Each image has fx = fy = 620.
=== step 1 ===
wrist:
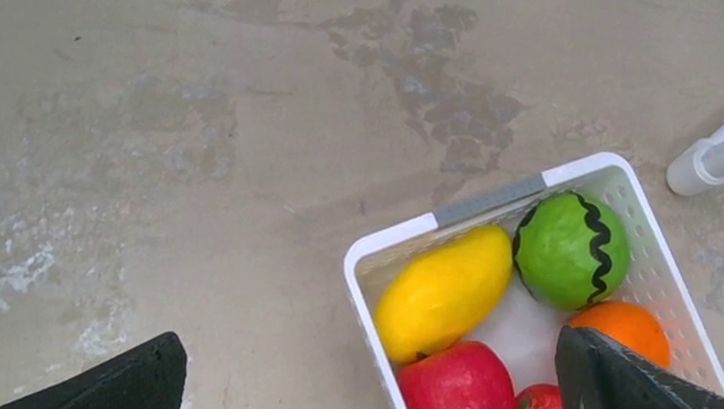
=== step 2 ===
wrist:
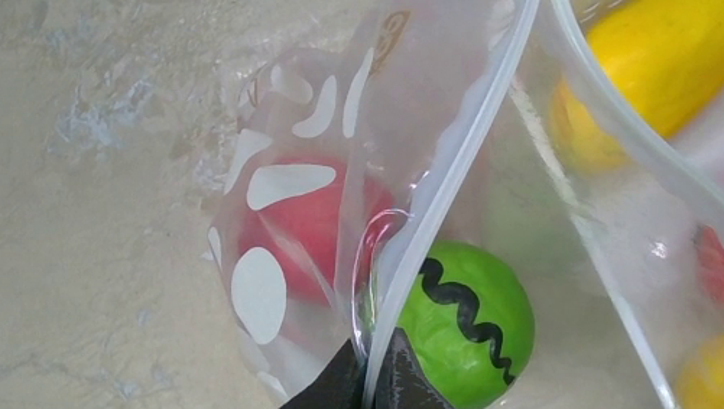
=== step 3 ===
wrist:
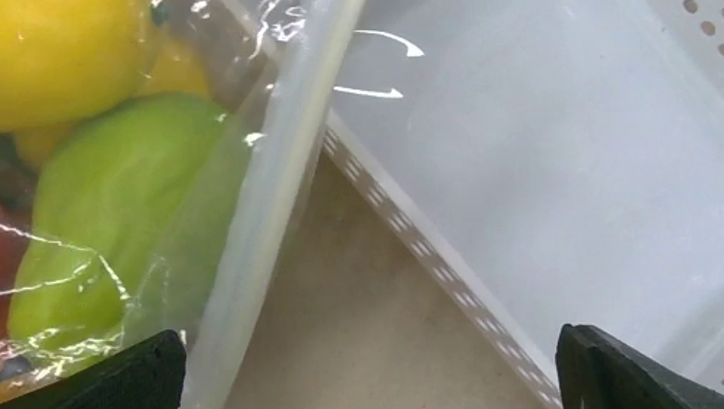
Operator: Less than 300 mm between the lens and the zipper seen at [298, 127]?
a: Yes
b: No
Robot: a
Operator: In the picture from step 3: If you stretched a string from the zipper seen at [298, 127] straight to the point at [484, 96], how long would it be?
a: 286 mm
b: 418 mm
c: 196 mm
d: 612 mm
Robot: c
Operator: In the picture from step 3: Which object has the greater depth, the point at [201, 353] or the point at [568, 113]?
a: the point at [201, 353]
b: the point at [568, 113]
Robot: b
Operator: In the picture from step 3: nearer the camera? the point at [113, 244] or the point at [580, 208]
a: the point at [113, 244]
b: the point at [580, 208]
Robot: a
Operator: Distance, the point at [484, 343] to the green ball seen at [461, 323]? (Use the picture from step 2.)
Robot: 13 mm
